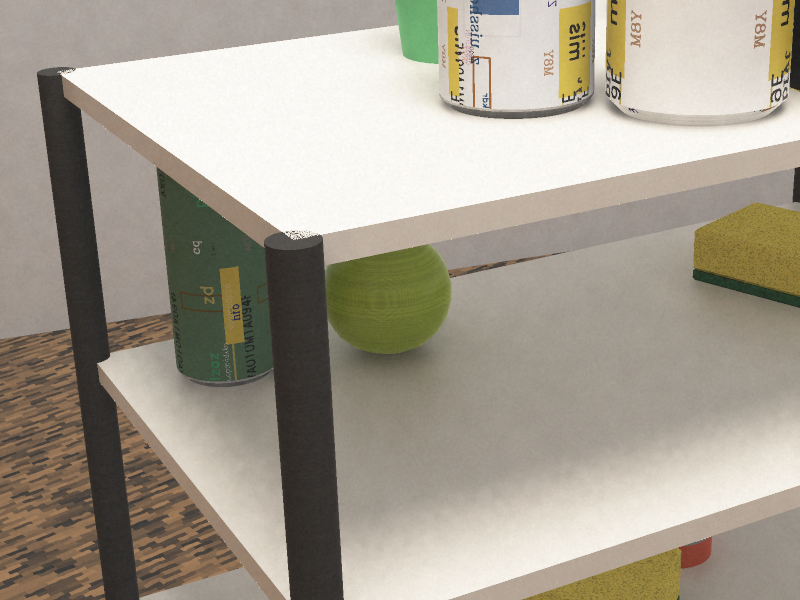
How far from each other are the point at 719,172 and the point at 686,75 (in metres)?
0.047

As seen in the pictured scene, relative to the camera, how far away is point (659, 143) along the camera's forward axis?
0.551 meters

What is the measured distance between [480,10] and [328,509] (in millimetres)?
213

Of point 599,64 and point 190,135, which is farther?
point 599,64

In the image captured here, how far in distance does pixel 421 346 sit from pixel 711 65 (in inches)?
10.20

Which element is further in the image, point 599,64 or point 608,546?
point 599,64

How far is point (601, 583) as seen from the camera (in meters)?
0.758

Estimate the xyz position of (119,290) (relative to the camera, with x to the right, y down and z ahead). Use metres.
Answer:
(-0.852, -0.029, 4.369)

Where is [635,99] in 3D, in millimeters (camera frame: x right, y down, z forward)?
(94, -80, 576)

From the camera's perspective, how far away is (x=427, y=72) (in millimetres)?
677

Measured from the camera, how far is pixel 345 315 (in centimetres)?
72.7

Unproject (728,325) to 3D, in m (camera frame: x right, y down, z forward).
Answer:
(0.177, 0.014, 0.774)

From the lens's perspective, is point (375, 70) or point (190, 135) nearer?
point (190, 135)

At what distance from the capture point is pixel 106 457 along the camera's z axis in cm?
77.6

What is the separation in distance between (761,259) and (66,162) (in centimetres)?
37.9

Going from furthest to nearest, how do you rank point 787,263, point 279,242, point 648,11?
1. point 787,263
2. point 648,11
3. point 279,242

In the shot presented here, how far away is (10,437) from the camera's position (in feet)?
12.123

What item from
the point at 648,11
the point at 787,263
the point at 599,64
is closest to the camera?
the point at 648,11

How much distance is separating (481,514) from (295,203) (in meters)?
0.174

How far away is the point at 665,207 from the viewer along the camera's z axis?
4902 mm

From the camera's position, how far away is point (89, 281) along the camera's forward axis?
2.427 ft

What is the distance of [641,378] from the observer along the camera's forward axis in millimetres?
716

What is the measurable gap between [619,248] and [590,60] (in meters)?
0.306
